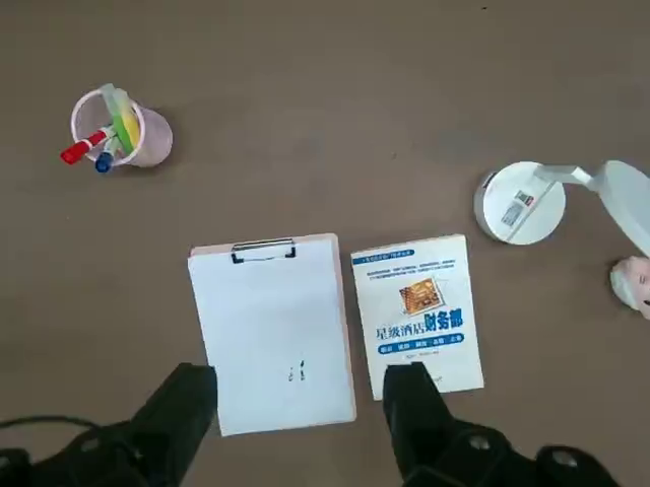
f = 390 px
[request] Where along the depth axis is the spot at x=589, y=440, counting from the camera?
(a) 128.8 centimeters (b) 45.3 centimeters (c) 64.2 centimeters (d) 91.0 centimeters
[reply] c
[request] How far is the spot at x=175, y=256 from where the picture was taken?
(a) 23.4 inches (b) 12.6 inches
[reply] a
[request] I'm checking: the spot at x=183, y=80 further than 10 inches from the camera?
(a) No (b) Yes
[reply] b
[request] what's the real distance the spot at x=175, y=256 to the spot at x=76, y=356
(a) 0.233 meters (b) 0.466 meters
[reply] a
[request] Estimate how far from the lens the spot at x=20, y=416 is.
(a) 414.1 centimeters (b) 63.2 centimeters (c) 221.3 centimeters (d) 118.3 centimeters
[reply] b
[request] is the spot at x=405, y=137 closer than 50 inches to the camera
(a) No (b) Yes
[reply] b
